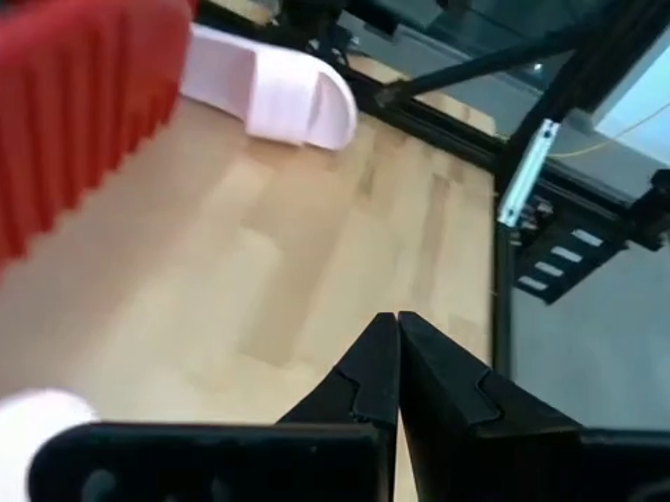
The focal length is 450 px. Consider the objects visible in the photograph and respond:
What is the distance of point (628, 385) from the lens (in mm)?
1344

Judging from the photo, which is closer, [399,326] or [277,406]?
[399,326]

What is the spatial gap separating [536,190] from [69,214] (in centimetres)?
58.8

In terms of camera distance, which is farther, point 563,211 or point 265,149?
point 563,211

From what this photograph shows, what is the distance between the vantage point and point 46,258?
14.35 inches

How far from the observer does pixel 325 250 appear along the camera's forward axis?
0.47 m

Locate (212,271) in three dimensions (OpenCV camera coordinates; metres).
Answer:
(-0.111, 0.018, 0.412)

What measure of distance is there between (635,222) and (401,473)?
1.762 feet

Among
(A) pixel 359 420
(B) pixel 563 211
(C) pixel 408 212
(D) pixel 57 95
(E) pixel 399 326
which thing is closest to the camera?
(A) pixel 359 420

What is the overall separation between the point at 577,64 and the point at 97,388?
616 millimetres

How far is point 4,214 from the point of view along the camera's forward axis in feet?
0.98

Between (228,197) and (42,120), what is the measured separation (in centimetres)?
20.5

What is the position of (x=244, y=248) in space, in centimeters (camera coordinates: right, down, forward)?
(-8.7, -0.2, 44.1)

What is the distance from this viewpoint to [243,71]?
20.25 inches

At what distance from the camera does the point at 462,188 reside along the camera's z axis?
2.079 ft

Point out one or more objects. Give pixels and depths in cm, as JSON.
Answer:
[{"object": "bin", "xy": [16, 155], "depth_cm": 27.9}]

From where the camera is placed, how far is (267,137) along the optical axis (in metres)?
0.54

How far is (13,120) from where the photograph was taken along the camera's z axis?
26.1 centimetres
